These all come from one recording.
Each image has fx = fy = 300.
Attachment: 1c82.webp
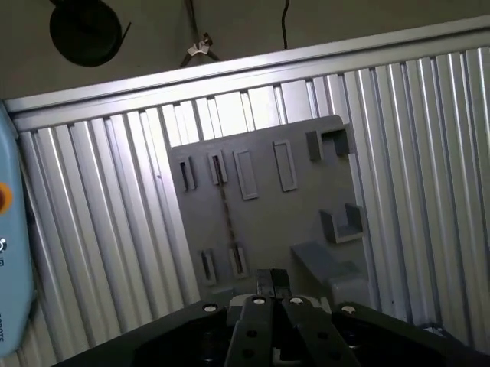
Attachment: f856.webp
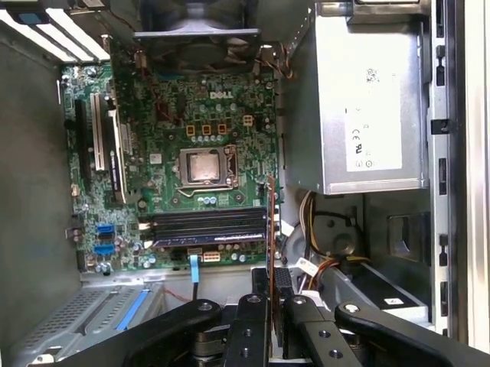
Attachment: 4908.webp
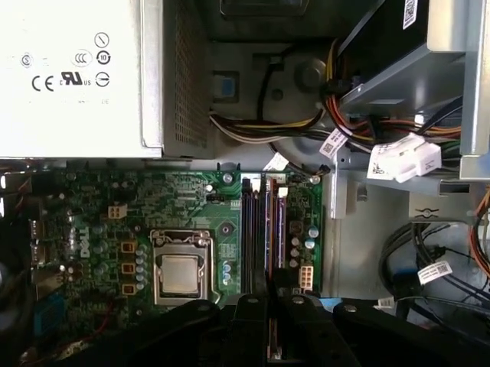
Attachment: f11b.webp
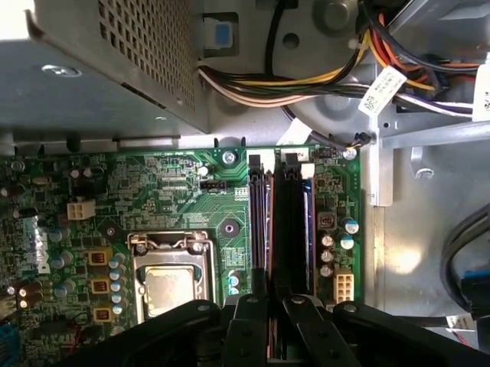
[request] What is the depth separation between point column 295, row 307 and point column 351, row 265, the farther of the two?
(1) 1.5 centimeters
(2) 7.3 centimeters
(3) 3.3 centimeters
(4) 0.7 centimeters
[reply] 2
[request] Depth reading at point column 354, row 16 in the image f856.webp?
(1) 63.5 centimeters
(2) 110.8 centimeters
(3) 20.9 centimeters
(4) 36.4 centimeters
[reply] 3
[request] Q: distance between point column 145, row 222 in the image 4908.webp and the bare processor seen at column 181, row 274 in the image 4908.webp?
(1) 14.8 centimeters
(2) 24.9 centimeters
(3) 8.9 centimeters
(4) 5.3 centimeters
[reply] 4
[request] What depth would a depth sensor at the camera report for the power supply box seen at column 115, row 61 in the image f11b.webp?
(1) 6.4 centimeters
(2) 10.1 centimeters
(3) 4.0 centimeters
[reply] 1
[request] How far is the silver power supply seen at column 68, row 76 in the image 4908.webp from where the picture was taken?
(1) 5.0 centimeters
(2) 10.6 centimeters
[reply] 2
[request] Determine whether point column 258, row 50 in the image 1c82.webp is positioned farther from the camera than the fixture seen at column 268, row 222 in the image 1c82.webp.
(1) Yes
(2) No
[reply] 1
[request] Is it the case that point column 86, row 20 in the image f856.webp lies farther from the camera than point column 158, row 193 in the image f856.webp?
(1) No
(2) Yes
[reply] 1
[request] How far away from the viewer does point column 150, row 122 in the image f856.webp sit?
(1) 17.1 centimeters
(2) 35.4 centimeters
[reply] 2
